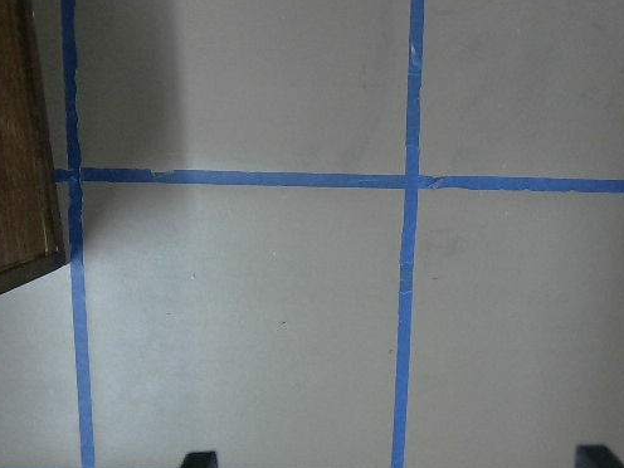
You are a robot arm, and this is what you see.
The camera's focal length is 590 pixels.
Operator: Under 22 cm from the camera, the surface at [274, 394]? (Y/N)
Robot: N
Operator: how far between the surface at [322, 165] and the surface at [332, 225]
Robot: Around 4.5 cm, point to point.
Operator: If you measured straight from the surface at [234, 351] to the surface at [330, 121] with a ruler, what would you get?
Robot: Close to 18.8 cm.
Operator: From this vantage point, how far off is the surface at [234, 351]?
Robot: About 45.1 cm from the camera.
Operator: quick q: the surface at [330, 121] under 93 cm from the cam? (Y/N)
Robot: Y
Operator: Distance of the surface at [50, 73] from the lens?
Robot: The depth is 42.4 cm.
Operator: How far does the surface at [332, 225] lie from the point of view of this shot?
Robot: Maybe 43.6 cm.
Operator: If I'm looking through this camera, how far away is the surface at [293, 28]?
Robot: 41.7 cm or so.
